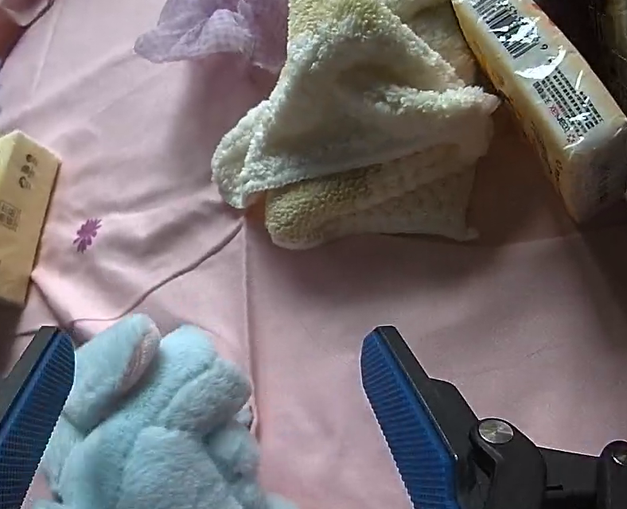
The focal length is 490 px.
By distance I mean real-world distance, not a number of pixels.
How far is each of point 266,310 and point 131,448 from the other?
0.091m

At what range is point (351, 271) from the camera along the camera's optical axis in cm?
18.9

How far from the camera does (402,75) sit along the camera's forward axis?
0.149 metres

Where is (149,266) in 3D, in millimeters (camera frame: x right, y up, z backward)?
(-85, -7, -247)

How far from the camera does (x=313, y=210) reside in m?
0.178

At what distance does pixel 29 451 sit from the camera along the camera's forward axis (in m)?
0.078

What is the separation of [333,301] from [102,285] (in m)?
0.145

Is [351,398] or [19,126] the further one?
[19,126]

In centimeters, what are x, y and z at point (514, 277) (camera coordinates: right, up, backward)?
(6.9, -0.9, -15.8)

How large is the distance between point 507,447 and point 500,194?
111 millimetres

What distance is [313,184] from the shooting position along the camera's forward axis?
177 mm

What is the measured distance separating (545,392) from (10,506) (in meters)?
0.145

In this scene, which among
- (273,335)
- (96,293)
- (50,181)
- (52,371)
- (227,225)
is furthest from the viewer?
(50,181)

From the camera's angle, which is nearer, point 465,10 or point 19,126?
point 465,10

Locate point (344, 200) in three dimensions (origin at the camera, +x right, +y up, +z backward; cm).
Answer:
(1.1, 1.9, -17.3)

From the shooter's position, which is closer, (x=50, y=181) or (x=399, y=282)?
(x=399, y=282)

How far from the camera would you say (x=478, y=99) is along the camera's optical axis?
0.475ft

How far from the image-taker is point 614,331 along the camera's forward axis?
134 mm

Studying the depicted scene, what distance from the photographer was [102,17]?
0.371 metres

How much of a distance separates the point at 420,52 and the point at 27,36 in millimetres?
503

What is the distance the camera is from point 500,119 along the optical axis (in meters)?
0.175

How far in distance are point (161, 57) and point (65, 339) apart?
0.175 metres

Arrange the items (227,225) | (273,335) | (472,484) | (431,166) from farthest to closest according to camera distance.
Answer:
(227,225) → (273,335) → (431,166) → (472,484)
